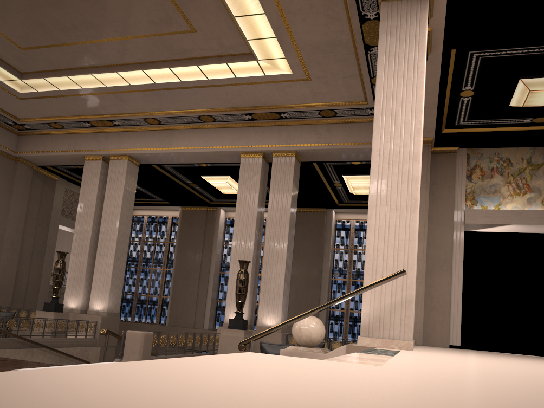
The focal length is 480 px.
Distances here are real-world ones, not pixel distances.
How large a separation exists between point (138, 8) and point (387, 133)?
21.0 ft

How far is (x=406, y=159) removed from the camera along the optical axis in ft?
22.8

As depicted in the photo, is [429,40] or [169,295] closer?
[429,40]

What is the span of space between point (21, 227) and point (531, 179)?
16.8 metres

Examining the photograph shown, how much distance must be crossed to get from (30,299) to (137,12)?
491 inches

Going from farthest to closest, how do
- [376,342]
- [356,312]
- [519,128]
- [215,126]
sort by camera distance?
1. [356,312]
2. [215,126]
3. [519,128]
4. [376,342]

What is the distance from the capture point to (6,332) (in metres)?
11.0

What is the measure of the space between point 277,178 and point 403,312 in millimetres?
8607

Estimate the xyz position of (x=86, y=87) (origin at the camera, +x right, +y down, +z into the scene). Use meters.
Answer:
(-5.23, -3.27, 13.97)

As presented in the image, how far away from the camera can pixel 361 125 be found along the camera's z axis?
1403 centimetres

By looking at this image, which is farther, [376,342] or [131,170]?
[131,170]

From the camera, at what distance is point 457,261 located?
12457mm

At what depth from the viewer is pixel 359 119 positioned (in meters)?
14.1

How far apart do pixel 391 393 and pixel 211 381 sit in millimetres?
530

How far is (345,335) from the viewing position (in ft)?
64.8

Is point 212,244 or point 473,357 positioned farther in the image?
point 212,244

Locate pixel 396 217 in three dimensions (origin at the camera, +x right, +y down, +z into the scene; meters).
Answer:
(1.76, 0.19, 6.75)

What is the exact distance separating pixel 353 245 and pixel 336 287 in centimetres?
200

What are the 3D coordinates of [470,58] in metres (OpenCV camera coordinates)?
(3.79, -2.76, 9.49)

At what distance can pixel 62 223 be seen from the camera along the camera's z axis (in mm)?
19905

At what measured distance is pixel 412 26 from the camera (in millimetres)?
7466

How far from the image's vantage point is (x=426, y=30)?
291 inches

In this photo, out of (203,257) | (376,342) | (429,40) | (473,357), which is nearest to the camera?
(473,357)
